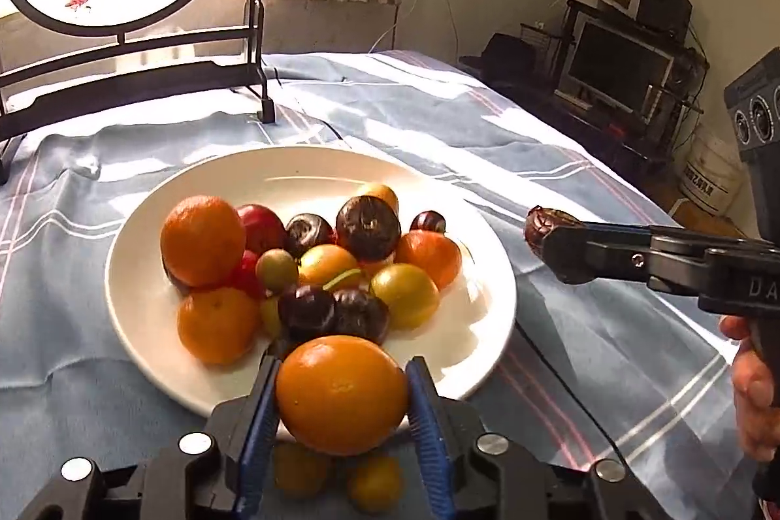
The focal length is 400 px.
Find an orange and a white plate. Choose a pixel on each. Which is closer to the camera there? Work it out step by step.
Orange: at (341, 394), depth: about 10.1 cm
White plate: at (468, 357), depth: about 21.0 cm
Comparison: 10.1 < 21.0
Closer: orange
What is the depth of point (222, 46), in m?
1.018
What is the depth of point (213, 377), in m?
0.195
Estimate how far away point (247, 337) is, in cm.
19.5
